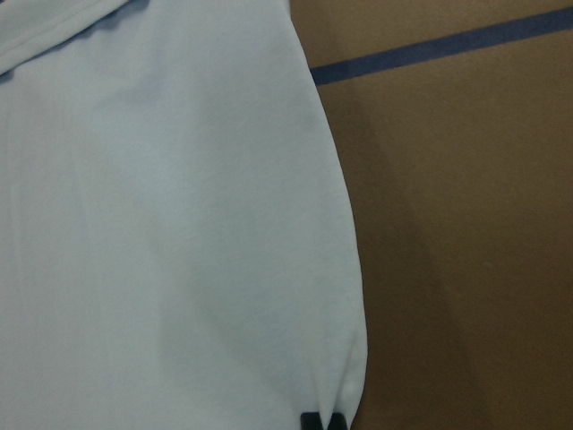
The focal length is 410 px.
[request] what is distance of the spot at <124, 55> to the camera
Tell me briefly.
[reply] Maybe 23.8 cm.
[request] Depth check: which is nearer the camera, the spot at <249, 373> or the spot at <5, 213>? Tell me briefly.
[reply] Going with the spot at <249, 373>.
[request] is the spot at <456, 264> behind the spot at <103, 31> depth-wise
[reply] no
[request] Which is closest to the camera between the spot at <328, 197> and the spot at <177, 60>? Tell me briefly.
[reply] It's the spot at <328, 197>.
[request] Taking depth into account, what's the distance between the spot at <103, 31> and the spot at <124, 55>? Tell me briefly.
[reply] ~2.5 cm
